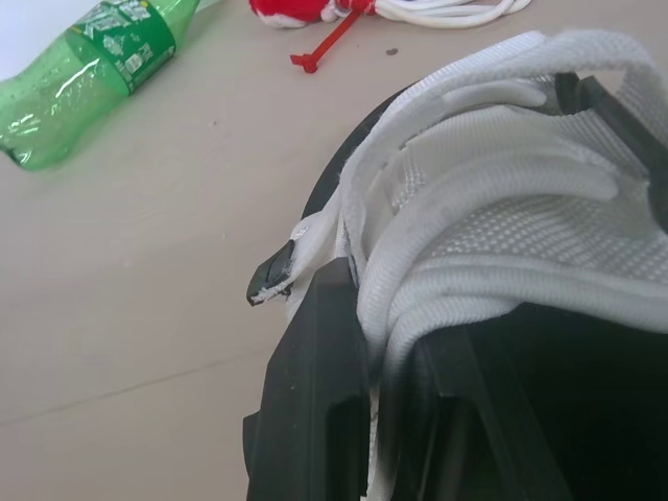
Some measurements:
**Point (x=331, y=53) and point (x=406, y=185): which one is nearer to the camera?**
Point (x=406, y=185).

**Which is nearest the camera out of point (x=613, y=308) and point (x=516, y=98)?**
Point (x=613, y=308).

**Check: point (x=569, y=206) nearer than 9 centimeters to camera?**
Yes.

**How far into the scene is point (x=435, y=113), counting from the camera?**
8.2 centimeters.

